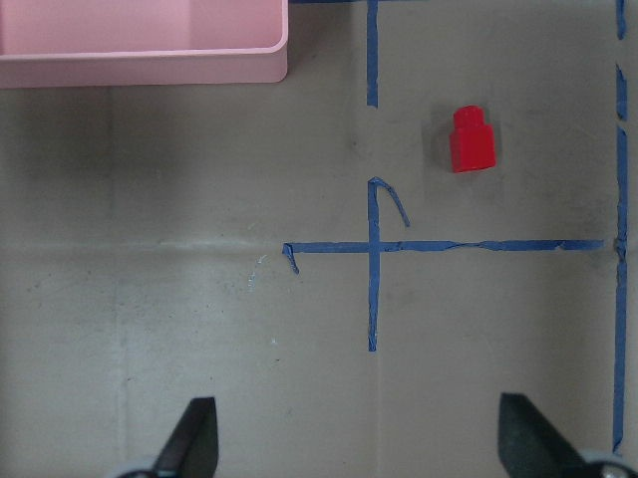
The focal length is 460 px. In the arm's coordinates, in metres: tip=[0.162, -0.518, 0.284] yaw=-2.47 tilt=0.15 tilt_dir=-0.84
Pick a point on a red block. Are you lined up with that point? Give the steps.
Red block: pixel (473, 144)
Where the gripper would land: (338, 308)
Offset right in the image ≈ 0.123 m
Offset up in the image ≈ 0.146 m
Image right, in the arm's axes = (cos(yaw), sin(yaw)) = (cos(-2.47), sin(-2.47)) = (-0.783, -0.622)
Image up, in the arm's axes = (-sin(yaw), cos(yaw)) = (0.622, -0.783)
Move = offset right × image right + offset up × image up = 0.123 × (-0.783, -0.622) + 0.146 × (0.622, -0.783) = (-0.005, -0.191) m
Goal = tip + move = (0.162, -0.518) + (-0.005, -0.191) = (0.157, -0.709) m
Length of the move = √((-0.005)² + (-0.191)²) = 0.191 m
Lined up (within 0.02 m)? 0.191 ≥ 0.02, so no
